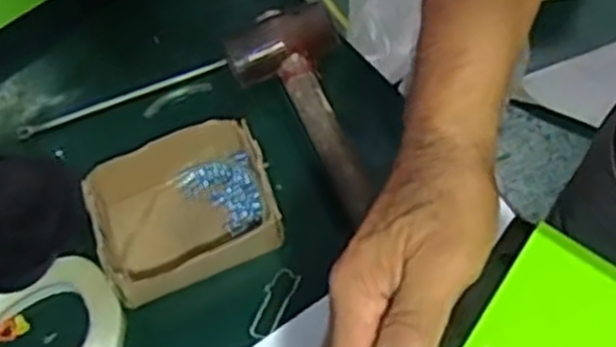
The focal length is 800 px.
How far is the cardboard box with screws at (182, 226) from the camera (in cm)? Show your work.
Edge pixels: (96, 252), (270, 180)
Physical span ≈ 14.9 cm
Span in pixels = √((270 - 96)² + (252 - 180)²) = 188 px
Distance from the camera = focal length × physical span / span in pixels = 800 × 14.9 / 188 = 63.4 cm
